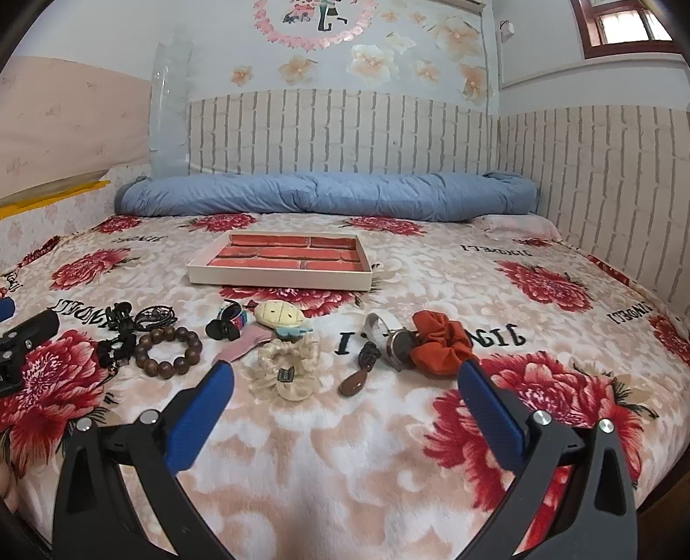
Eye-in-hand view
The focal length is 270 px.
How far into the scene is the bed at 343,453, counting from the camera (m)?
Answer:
Close to 0.177m.
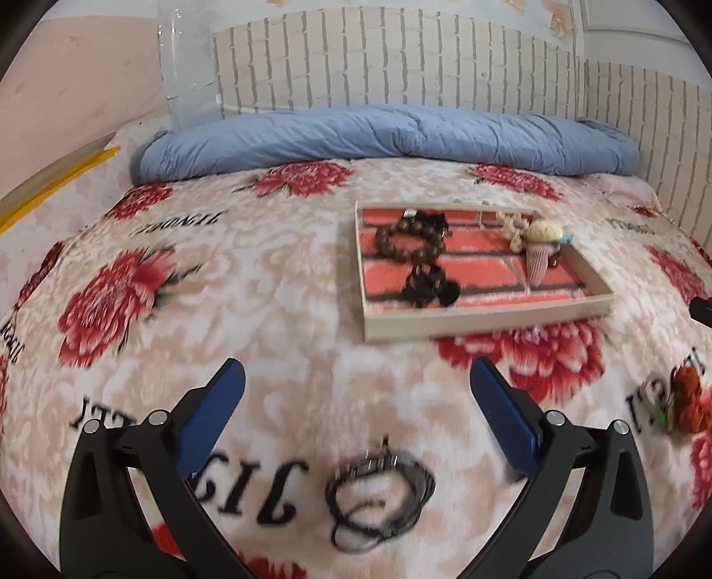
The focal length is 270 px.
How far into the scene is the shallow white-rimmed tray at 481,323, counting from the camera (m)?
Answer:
Close to 0.238m.
